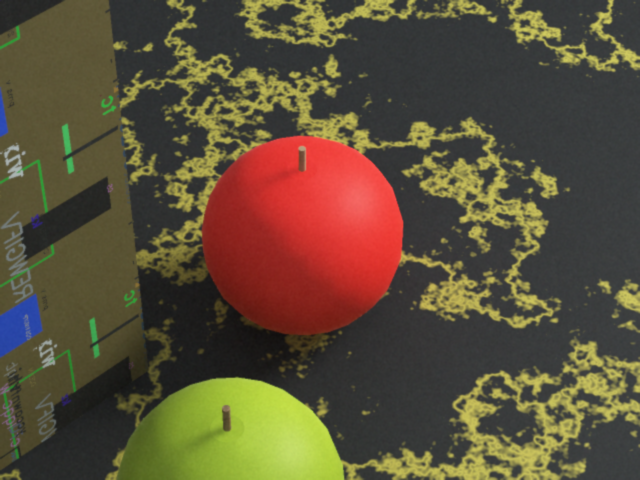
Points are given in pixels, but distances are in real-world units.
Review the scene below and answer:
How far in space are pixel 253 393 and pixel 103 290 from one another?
7.2 cm

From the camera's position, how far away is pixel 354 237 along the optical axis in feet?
2.008

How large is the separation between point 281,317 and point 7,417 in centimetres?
10.1

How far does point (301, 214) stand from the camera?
609mm

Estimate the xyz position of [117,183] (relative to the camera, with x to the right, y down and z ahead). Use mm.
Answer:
(-65, -18, 567)

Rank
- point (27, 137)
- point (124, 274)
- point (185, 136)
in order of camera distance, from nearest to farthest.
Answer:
1. point (27, 137)
2. point (124, 274)
3. point (185, 136)

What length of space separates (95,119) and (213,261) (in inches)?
3.99

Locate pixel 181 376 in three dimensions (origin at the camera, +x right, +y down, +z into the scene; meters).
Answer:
(-0.050, 0.050, 0.641)

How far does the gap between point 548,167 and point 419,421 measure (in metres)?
0.141

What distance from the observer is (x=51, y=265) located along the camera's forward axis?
56.7 centimetres

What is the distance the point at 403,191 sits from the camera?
2.316 feet

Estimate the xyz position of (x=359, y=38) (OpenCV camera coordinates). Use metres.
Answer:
(0.017, -0.088, 0.769)

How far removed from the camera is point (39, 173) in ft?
1.764

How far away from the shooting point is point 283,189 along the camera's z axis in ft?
2.013

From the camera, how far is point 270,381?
64.0 cm

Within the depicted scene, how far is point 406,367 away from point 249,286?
0.069 meters

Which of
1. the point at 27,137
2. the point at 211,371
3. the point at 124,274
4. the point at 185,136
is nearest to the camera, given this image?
the point at 27,137

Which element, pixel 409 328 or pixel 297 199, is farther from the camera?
pixel 409 328

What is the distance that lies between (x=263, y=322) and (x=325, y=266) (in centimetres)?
3.6

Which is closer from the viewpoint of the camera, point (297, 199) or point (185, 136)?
point (297, 199)

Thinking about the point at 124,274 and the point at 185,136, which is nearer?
the point at 124,274

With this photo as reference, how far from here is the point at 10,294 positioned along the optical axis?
22.09 inches

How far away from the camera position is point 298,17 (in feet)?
2.556
